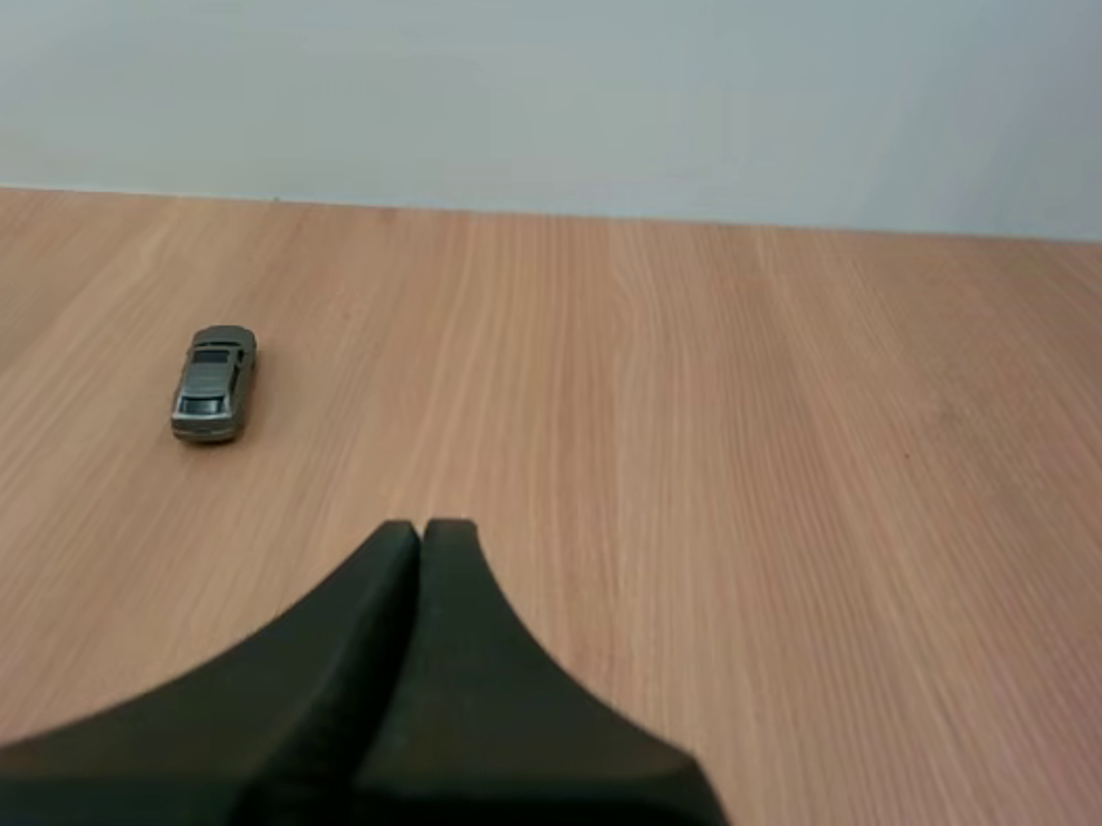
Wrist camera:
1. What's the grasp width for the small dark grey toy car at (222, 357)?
2.6 cm.
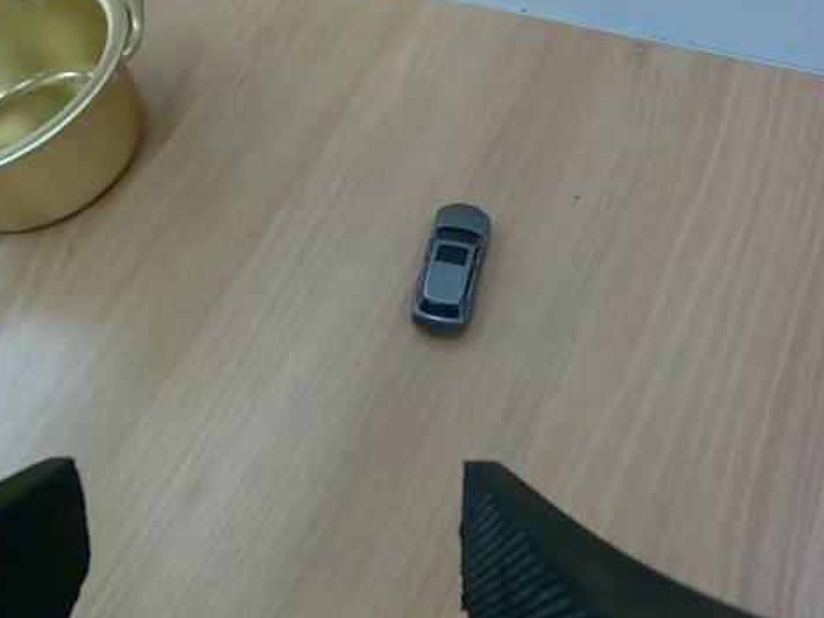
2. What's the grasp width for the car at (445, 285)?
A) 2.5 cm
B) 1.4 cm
A
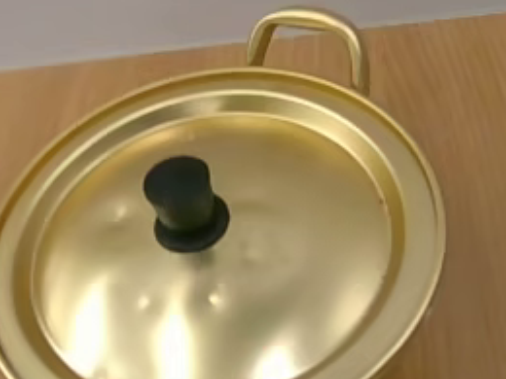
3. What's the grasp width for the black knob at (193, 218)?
2.0 cm.
